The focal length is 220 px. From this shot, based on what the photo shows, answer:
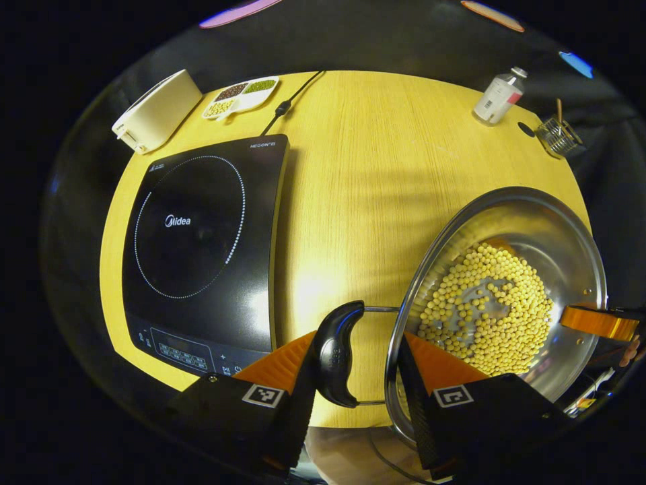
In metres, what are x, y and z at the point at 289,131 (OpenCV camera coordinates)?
(-0.061, -0.196, 0.296)

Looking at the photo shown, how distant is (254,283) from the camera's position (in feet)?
0.68

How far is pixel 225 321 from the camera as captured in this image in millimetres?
200

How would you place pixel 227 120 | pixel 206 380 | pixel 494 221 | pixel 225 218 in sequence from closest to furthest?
1. pixel 206 380
2. pixel 494 221
3. pixel 225 218
4. pixel 227 120

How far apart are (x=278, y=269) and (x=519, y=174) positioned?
1.342ft

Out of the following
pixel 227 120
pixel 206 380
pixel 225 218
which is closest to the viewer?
pixel 206 380

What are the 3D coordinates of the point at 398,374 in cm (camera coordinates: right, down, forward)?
(4.1, 9.1, 10.1)

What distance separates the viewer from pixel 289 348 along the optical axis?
117 millimetres

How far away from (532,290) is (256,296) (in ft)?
0.97

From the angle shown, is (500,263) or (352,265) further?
(352,265)

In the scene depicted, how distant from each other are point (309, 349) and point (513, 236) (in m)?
0.22

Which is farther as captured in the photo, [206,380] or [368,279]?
[368,279]

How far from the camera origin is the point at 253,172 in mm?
230

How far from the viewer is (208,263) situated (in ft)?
0.70

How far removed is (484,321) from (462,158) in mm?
258

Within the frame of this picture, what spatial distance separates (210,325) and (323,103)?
0.41m

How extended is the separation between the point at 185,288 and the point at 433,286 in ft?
0.87

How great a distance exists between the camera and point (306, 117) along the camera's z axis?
0.30 metres

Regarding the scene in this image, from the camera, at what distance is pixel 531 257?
0.491 ft

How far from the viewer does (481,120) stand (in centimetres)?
25.3

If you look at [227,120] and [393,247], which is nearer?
[393,247]

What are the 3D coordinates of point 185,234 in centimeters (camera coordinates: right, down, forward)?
(-16.8, -1.3, 22.2)

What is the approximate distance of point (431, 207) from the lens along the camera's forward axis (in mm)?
238
